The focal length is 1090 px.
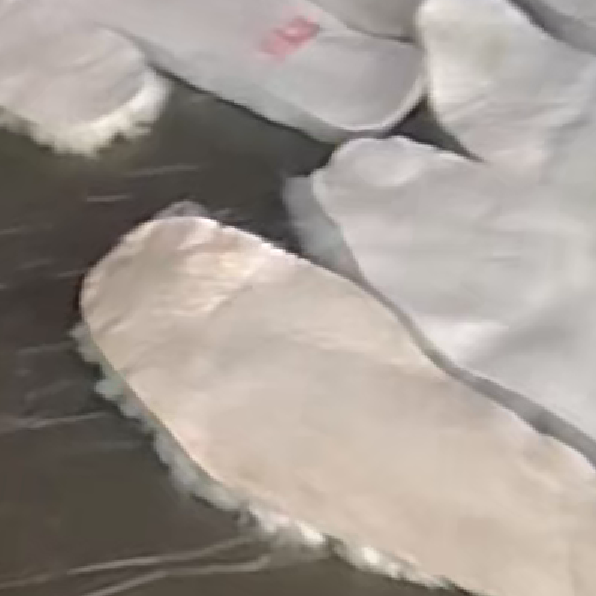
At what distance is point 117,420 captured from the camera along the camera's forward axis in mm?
359

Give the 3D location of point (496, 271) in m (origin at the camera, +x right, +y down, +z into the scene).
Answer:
(0.073, -0.009, 0.402)

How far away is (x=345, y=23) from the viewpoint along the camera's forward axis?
0.501 meters

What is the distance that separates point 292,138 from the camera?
46.7 cm

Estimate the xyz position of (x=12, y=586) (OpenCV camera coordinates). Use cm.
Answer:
(-8.5, 8.6, 31.9)

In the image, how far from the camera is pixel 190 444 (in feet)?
1.105

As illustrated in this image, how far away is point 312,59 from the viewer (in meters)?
0.489

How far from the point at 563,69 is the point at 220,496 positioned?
0.262 meters

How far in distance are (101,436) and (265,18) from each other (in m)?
0.226

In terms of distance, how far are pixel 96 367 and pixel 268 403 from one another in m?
0.063

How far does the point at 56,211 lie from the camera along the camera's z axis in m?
0.434

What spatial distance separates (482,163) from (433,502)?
16.4cm

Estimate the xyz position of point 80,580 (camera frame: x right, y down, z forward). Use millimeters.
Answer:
(-66, 85, 322)

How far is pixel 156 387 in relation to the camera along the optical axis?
35.1cm

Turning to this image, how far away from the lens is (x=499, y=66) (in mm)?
483

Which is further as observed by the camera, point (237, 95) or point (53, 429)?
point (237, 95)

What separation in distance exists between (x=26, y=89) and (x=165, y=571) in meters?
0.226

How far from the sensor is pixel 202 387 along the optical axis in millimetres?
355

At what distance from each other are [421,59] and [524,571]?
0.787 feet
